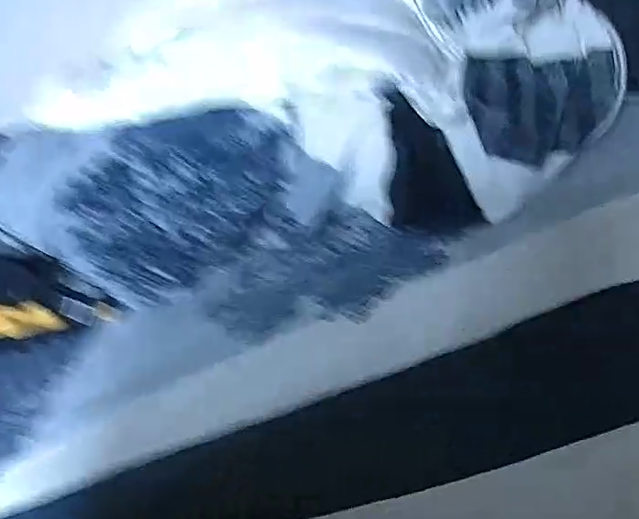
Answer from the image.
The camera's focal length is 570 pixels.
Length of the straight line joining the surface at (65,38) and the surface at (6,90)? In cm, please. Digits only.
Answer:
26.3
Can you tell how far the surface at (534,8) is from the camera? In cm, please. Digits only.
Answer:
40.2
Find the distance between the surface at (328,184) and the camera. In cm, please. Digits only.
Answer:
52.8
Looking at this photo, what's the depth of the surface at (65,38)? In cm, please. Digits only.
Answer:
148.6
I'm trying to figure out if the surface at (6,90) or the surface at (101,491) is closer to the camera. Which?
Answer:
surface at (101,491)
How long would a straight line from the surface at (328,184) to the surface at (516,413) be? In cm, please. Digits only.
Answer:
28.4
Find the distance between the surface at (409,377) and the camera. In cm, please. Digits only.
Answer:
38.8
How far is the surface at (516,413) from where the picture was taken? In cm, please. Digits only.
Answer:
32.0
